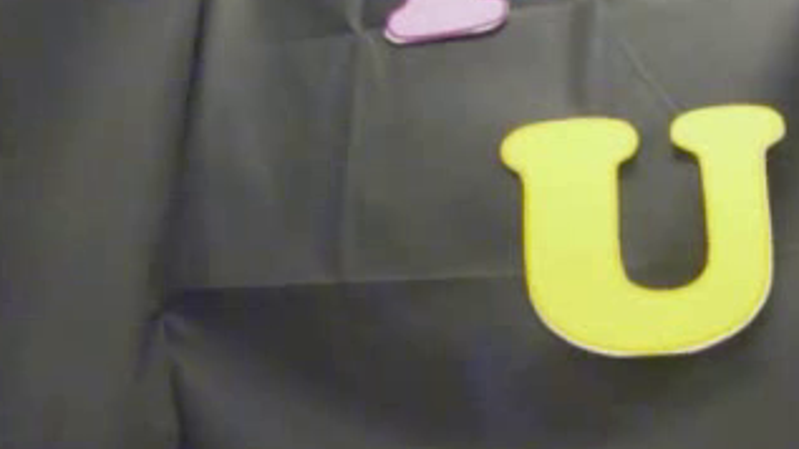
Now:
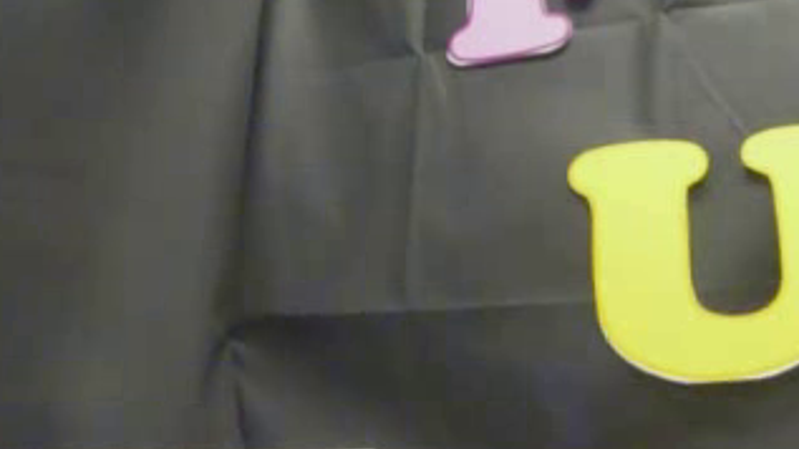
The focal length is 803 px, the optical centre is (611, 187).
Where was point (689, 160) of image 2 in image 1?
[619, 138]
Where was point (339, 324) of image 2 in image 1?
[272, 297]
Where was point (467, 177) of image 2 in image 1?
[401, 153]
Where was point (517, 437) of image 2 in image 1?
[447, 409]
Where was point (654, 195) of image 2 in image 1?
[583, 172]
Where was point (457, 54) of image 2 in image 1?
[394, 32]
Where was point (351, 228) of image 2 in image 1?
[286, 202]
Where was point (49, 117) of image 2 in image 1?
out of view
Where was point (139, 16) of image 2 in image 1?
out of view
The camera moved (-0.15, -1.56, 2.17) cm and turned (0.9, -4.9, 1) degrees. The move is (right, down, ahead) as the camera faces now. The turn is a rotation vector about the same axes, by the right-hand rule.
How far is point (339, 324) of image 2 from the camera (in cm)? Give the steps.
In image 1: (272, 297)
Lens distortion: too large to triangulate
Estimated depth ≈ 104.0 cm
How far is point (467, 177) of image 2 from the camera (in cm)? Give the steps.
In image 1: (401, 153)
Lens distortion: small
Without the rotation = (401, 153) rotated by (-0.9, 4.9, -1) degrees = (473, 169)
Disparity in y = 169 - 177 = -8 px, too small to triangulate
Estimated depth ≈ 106.7 cm
